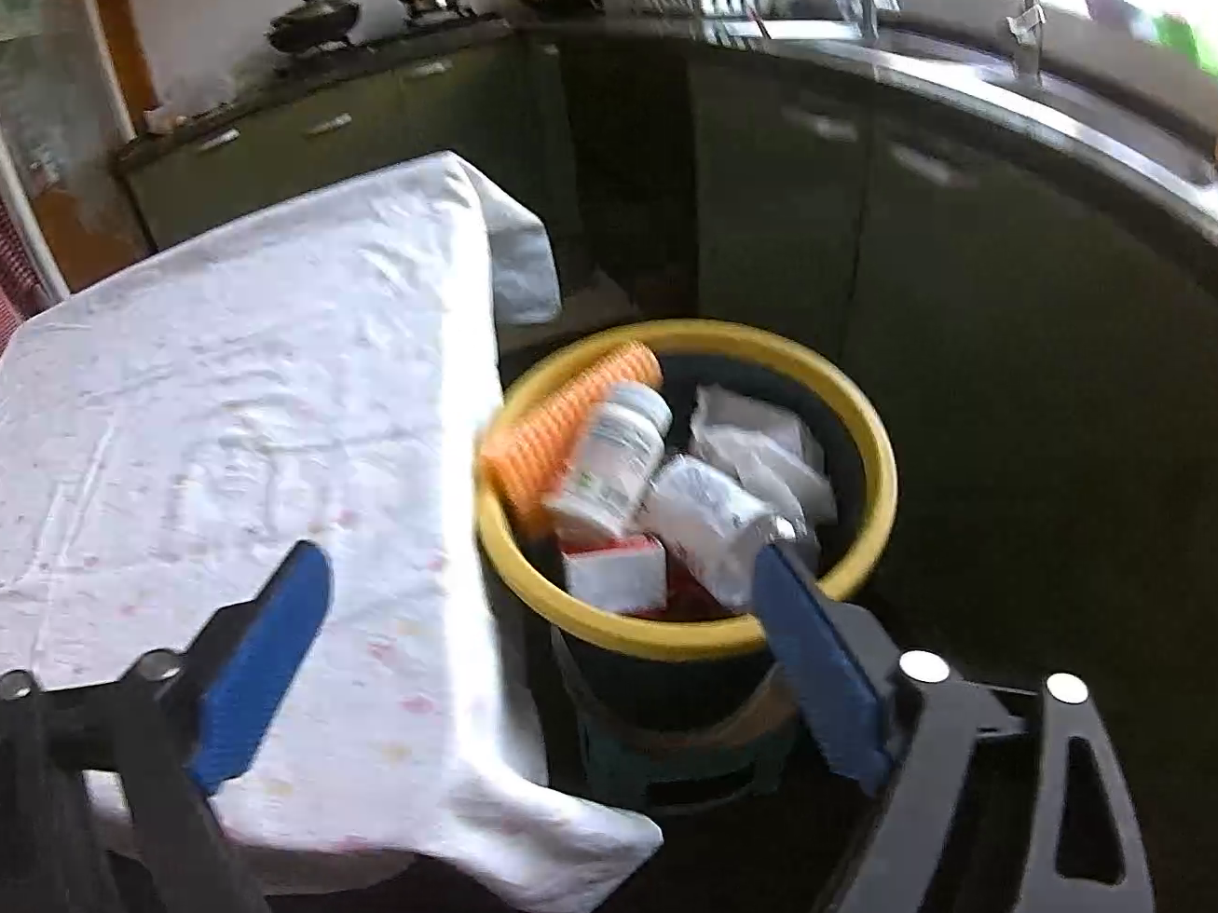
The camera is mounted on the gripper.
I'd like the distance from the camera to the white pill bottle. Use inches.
Approx. 11.8 inches
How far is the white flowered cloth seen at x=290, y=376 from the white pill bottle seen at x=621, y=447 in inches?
Approx. 8.0 inches
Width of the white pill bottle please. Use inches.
Approx. 1.7 inches
